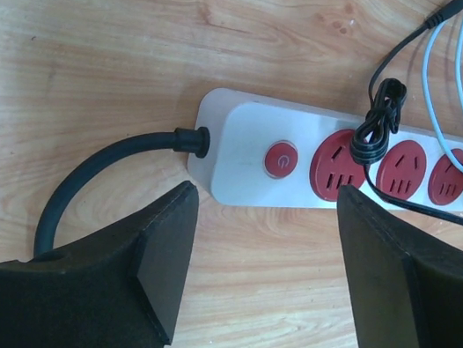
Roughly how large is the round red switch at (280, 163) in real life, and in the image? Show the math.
Physical size ≈ 1.6 cm
Endpoints: (280, 141), (280, 177)
Size in pixels = 177 − 141 = 36 px
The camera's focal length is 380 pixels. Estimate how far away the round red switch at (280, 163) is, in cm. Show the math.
Distance from the camera = focal length × physical size / size in pixels = 380 × 1.6 / 36 = 16.9 cm
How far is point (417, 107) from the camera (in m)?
0.244
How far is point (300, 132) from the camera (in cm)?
16.9
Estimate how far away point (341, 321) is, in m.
0.271
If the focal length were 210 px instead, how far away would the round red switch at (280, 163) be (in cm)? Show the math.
Distance from the camera = focal length × physical size / size in pixels = 210 × 1.6 / 36 = 9.3 cm
